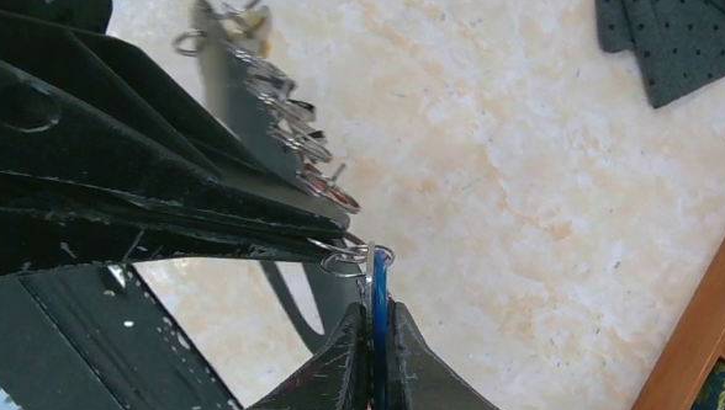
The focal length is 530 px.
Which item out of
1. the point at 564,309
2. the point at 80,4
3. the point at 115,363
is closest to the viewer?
the point at 80,4

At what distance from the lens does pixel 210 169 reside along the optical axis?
12.7 cm

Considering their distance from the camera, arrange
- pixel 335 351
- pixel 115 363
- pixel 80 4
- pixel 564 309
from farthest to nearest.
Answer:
1. pixel 564 309
2. pixel 115 363
3. pixel 80 4
4. pixel 335 351

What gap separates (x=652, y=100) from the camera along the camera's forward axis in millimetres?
414

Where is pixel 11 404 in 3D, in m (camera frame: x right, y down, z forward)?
(-0.243, 0.139, 0.373)

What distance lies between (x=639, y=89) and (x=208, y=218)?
40.8 cm

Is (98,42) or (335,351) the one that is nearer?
(335,351)

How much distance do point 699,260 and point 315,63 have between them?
1.154 feet

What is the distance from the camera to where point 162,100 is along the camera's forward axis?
147 millimetres

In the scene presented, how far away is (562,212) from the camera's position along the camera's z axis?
0.416m

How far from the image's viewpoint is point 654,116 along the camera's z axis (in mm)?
424

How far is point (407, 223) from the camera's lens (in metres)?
0.405

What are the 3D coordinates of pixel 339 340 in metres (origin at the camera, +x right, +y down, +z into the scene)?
(-0.005, 0.028, 0.109)

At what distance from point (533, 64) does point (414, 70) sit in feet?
0.309

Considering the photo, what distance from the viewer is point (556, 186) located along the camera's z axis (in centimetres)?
41.6

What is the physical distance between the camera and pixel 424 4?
0.408 metres

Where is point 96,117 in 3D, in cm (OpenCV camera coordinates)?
(-4.8, -1.6, 10.0)

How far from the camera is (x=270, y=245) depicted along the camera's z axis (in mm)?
133

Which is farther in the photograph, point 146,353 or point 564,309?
point 564,309

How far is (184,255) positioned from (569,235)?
35.8cm

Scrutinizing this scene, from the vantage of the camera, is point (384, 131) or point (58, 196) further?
point (384, 131)

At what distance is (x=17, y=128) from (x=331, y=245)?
0.077m

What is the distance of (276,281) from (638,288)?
0.956 feet
